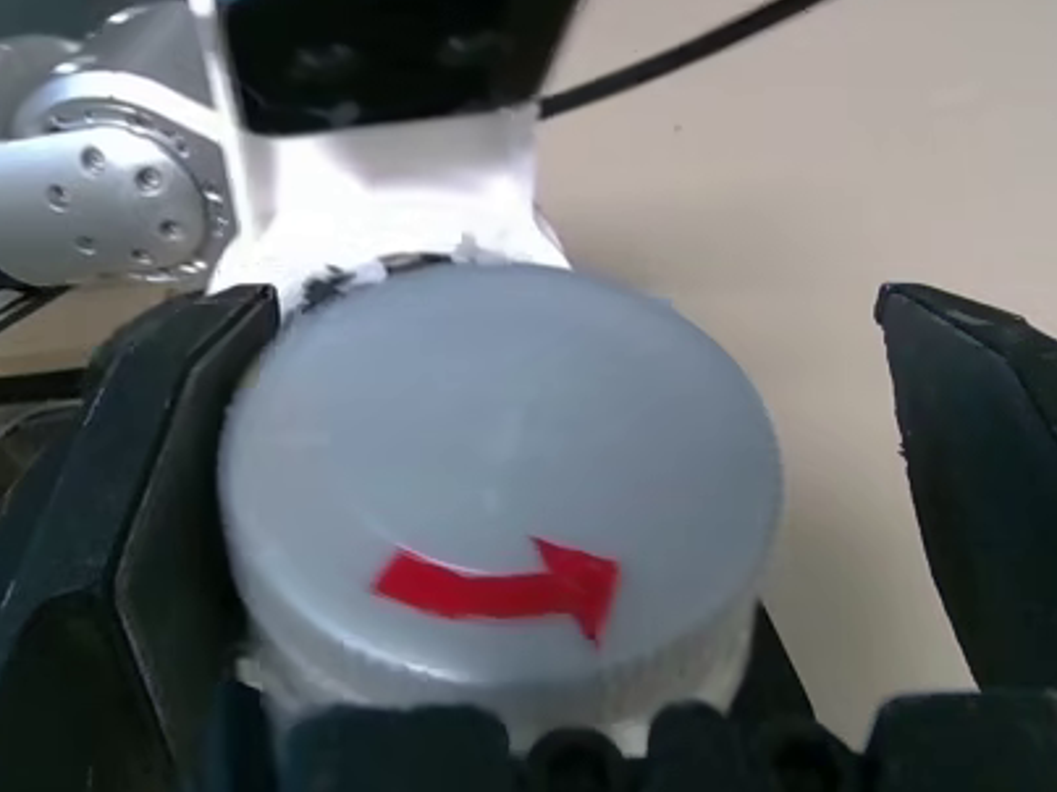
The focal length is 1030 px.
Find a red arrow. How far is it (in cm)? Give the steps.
Location: (491, 586)
Edge pixels: (390, 561), (615, 598)
Apparent span = √((615 - 390)² + (598 - 561)²) = 228 px
True span ≈ 2.0 cm
Depth = focal length · true span / apparent span = 1030 · 2.0 / 228 = 9.0 cm
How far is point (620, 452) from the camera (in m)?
0.10
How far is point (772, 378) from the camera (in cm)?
38.3
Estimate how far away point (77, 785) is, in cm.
7.5
